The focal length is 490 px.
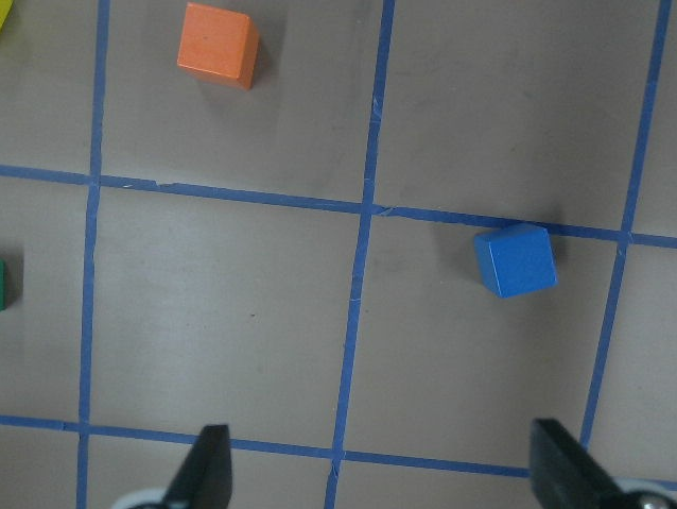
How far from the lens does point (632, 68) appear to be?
0.422 meters

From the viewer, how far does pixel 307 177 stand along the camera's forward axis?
1.439 feet

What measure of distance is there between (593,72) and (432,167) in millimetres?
161

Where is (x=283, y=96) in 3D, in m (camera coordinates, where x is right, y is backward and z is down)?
(-0.048, -0.429, -0.138)

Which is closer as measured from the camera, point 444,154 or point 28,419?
point 444,154

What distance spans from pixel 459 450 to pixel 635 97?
14.20 inches

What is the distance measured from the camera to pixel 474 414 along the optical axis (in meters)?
0.469

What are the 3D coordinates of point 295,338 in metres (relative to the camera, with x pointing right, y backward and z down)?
(-0.040, -0.460, 0.078)

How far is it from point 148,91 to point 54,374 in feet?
0.913

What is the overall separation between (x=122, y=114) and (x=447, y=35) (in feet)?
0.956

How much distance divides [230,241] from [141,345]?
13.1 cm

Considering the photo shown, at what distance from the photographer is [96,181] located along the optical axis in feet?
1.447

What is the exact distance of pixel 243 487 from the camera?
0.482 meters

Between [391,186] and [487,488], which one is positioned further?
[487,488]

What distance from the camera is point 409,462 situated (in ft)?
1.563

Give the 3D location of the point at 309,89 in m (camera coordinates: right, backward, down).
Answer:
(-0.025, -0.428, -0.144)

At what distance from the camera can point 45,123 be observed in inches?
17.10

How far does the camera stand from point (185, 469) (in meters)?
0.120

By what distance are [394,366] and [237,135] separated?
0.255 metres

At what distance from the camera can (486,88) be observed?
0.426 meters

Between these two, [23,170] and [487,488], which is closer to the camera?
[23,170]
